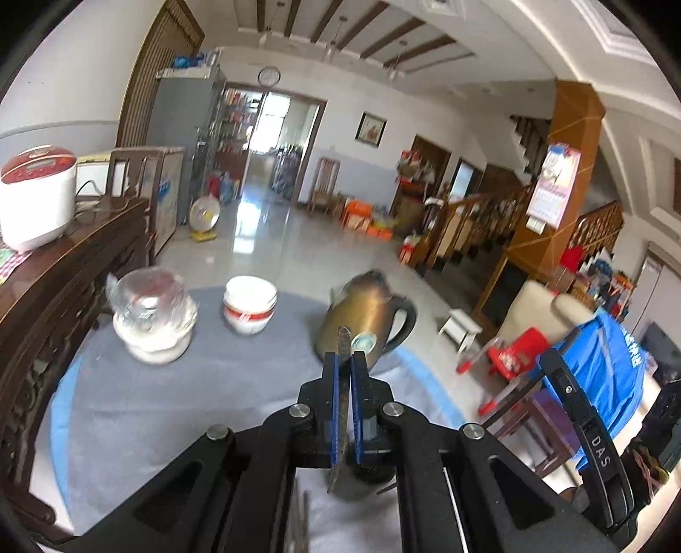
How much farther away does the gold jug at (366, 319) sit than the grey-blue tablecloth at (179, 396)? In cm, please. Round it.
Answer:
14 cm behind.
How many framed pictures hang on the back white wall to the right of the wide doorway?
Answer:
There is one framed picture on that wall.
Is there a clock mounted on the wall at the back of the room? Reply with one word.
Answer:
Yes
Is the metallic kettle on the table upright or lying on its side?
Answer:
It is upright.
For this image, is the camera closer to the spot at (362, 483) or not, when compared with pixel (215, 406)? Answer yes or no.
Answer:
yes
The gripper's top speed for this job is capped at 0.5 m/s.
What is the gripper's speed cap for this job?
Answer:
0.5 m/s
